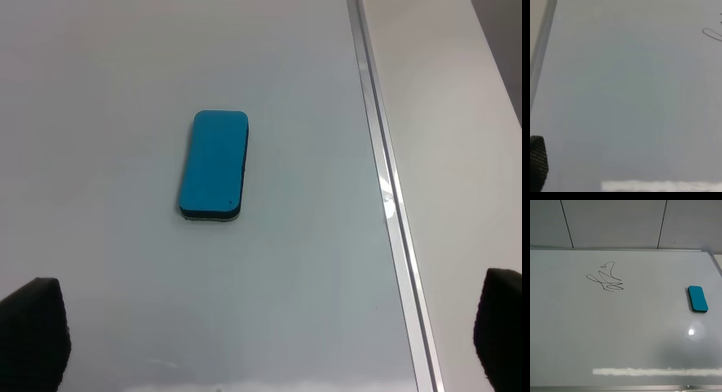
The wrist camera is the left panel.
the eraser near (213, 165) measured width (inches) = 2
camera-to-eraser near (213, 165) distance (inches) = 17
